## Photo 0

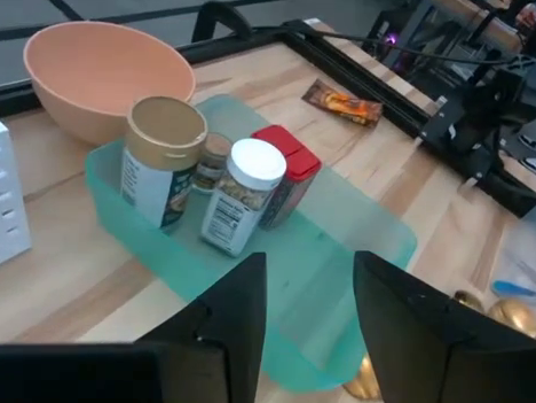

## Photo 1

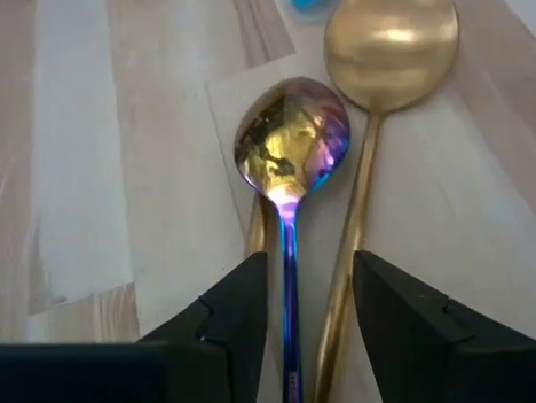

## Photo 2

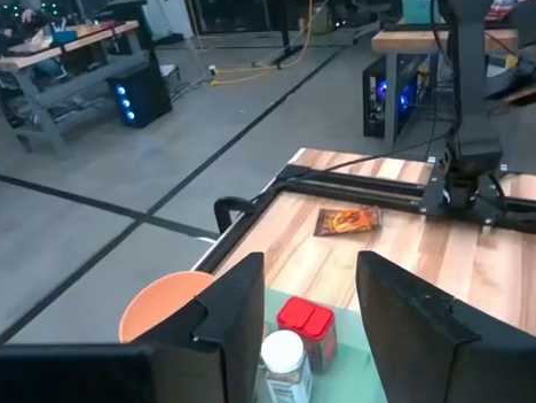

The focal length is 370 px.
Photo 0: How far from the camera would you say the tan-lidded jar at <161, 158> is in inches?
10.4

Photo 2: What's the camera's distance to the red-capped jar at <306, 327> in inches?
17.4

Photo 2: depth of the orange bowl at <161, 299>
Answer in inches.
22.0

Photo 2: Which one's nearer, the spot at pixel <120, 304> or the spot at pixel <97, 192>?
spot at pixel <120, 304>

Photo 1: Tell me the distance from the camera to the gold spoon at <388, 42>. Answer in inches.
5.0

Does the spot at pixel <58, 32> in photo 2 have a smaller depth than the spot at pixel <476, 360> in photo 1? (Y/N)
N.

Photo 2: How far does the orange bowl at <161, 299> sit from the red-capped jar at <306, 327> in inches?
9.3

